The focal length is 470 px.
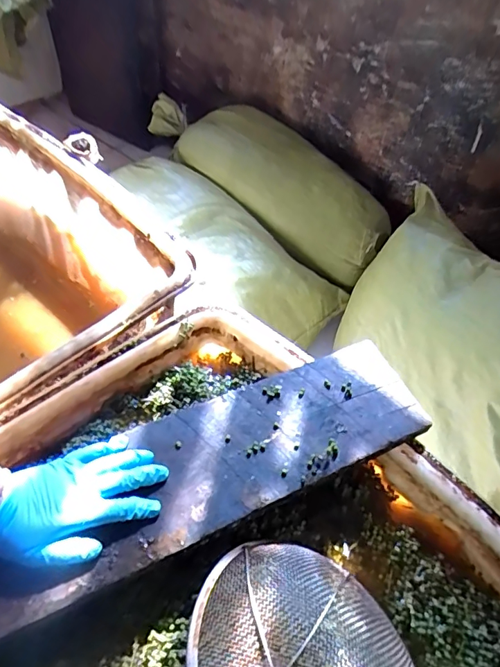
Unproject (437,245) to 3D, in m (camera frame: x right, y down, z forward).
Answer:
(0.386, -0.180, 0.971)

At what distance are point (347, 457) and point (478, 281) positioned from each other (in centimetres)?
57.4

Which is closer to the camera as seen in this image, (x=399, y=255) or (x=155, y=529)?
(x=155, y=529)

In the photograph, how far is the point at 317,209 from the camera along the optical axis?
1157 mm

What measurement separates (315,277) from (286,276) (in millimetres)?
110

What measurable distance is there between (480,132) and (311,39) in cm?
44.9

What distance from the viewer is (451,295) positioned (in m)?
0.94

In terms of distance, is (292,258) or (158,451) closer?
(158,451)

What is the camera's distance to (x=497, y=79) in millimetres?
1153

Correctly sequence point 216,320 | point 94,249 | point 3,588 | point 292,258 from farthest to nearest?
1. point 292,258
2. point 94,249
3. point 216,320
4. point 3,588

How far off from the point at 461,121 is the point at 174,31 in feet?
2.57

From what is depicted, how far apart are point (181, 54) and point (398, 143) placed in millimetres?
650

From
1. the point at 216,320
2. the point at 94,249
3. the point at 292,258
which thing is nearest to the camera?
the point at 216,320

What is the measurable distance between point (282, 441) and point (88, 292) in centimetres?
68.5

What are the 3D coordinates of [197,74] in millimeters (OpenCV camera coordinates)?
(-144, -701, 1278)

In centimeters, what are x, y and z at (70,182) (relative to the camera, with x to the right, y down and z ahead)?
(-33.4, -28.0, 87.6)

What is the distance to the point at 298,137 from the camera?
1183 mm

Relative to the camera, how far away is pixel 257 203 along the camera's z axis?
1211 mm

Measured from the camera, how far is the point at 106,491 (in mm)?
462

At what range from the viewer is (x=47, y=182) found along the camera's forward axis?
3.373 feet

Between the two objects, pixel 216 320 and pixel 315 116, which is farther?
pixel 315 116

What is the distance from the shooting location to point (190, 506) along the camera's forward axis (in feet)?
1.59

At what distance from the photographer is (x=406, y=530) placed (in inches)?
22.11
